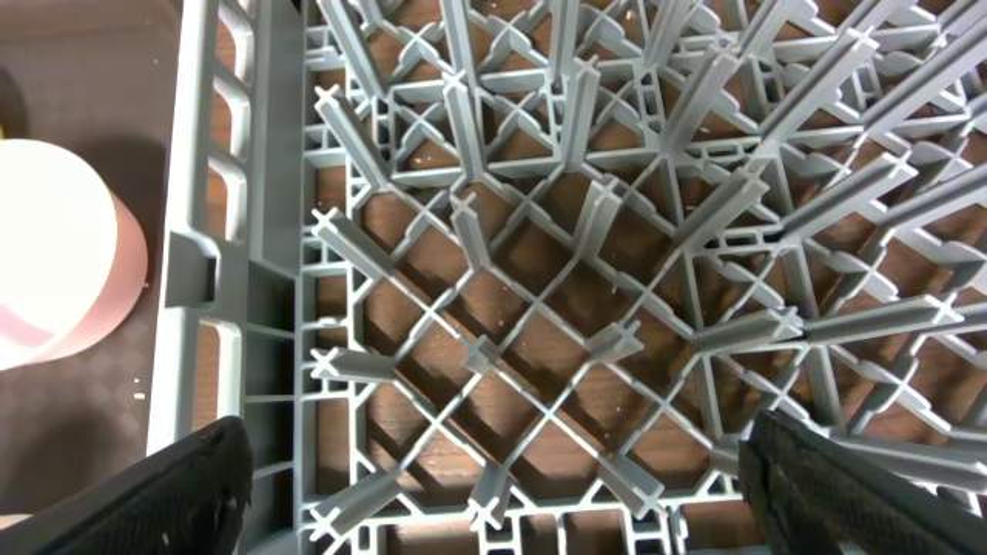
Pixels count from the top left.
Q: How far forward must the end effector still travel before its fingertips draw even with the rack at pixel (232,184)?
A. 39.2 cm B. 15.0 cm C. 24.3 cm D. 63.4 cm
A: B
Q: L/R offset to the rack at pixel (232,184) from the tips?
A. right: 11.8 cm B. left: 11.8 cm
A: B
Q: in gripper-cam coordinates, is the rack at pixel (232,184) an up move or a down move?
A. up B. down
A: A
